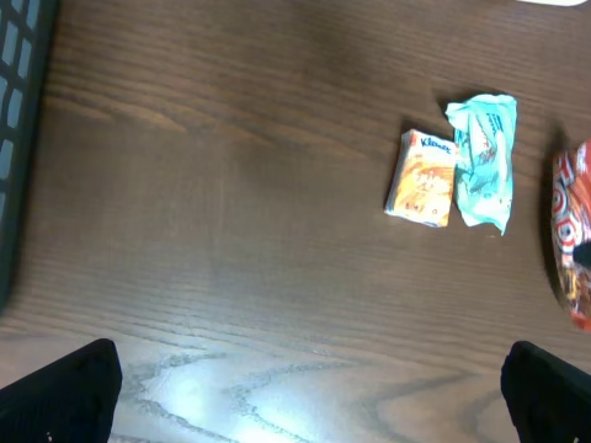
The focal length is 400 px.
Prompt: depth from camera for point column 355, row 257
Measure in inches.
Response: 13.9 inches

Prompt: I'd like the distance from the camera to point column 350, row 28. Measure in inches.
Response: 14.3 inches

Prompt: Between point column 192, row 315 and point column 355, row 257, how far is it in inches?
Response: 5.8 inches

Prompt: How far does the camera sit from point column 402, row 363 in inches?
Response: 13.8 inches

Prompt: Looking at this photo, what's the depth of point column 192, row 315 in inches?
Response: 13.2 inches

